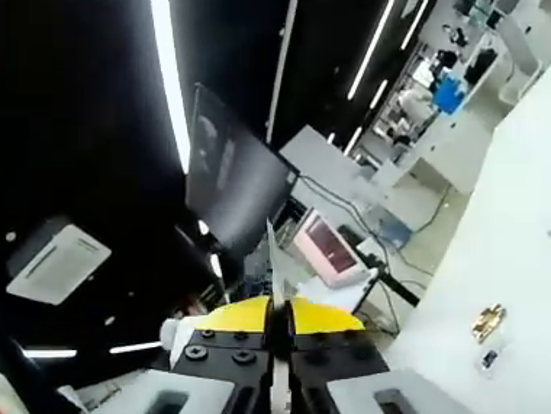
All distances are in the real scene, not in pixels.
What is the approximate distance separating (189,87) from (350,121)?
3.41 meters

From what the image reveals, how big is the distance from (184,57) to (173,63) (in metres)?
0.63

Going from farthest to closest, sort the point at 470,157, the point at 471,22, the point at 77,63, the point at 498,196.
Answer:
1. the point at 471,22
2. the point at 470,157
3. the point at 77,63
4. the point at 498,196

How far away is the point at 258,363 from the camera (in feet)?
0.24

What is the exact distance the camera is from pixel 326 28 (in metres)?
3.48

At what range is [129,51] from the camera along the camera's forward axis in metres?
1.86

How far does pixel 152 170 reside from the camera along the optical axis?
3.03 metres

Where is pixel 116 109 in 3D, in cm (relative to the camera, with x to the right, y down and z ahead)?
(-129.7, -74.9, 216.1)

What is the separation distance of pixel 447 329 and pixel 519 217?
26.2 centimetres

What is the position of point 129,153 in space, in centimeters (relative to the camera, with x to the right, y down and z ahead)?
(-136.8, -46.8, 261.5)

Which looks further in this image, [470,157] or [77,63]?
[470,157]

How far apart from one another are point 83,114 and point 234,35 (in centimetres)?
154.5

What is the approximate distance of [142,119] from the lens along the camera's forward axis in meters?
2.46

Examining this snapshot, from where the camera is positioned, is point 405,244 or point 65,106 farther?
point 405,244

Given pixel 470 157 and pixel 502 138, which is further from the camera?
pixel 470 157

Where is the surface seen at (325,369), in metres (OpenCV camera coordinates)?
(0.012, 0.042, 0.070)

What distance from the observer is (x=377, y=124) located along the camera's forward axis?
5193mm

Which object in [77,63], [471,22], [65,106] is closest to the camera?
[77,63]

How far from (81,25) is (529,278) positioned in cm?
232.6

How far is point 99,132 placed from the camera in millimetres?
2183

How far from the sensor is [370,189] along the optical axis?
3.97 m

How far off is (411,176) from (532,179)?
3.40 m

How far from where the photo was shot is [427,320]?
1.902ft
